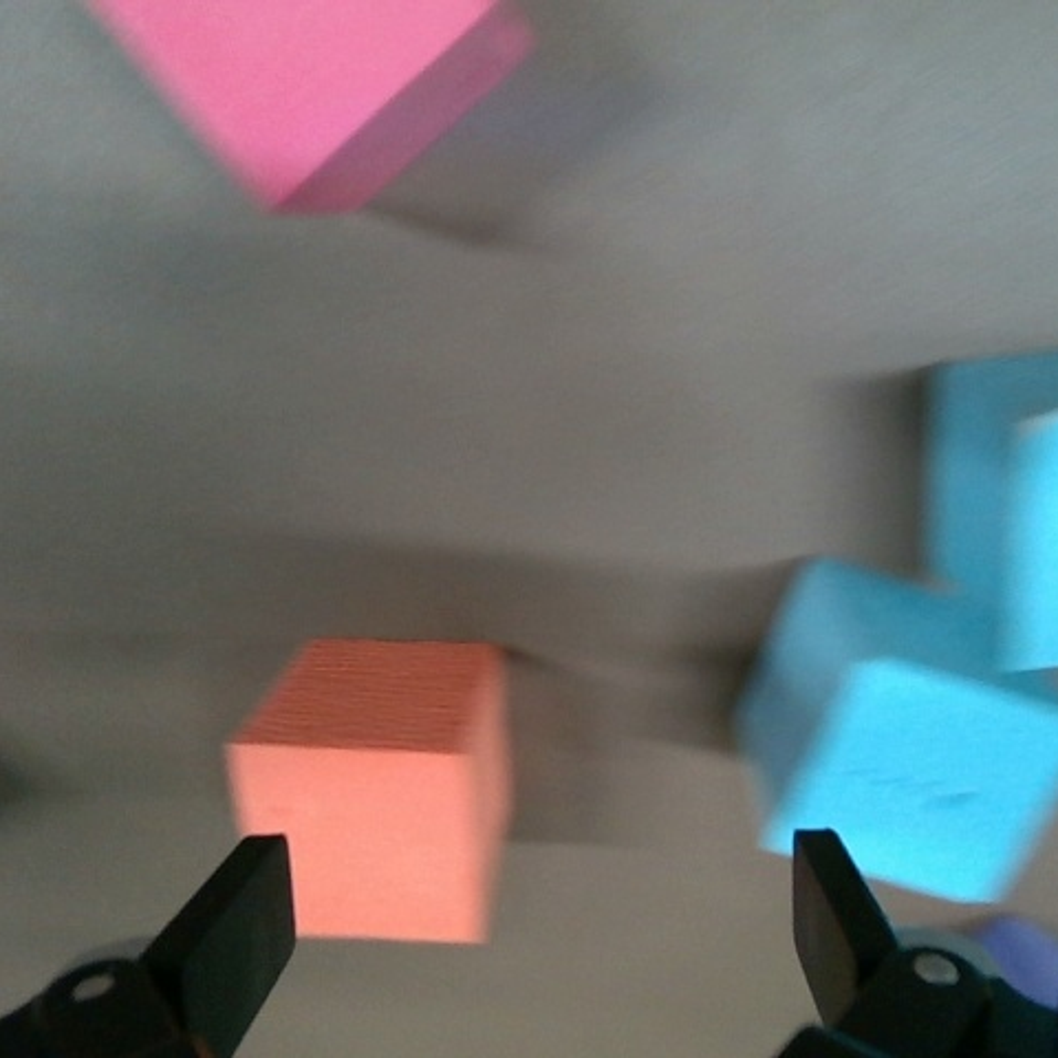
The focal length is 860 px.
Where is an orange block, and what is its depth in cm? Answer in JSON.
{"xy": [371, 759], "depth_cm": 21.0}
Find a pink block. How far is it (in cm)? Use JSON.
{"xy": [318, 98], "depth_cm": 15.8}
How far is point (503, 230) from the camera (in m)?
0.222
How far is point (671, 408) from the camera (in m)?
0.237
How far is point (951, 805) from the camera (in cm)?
20.7
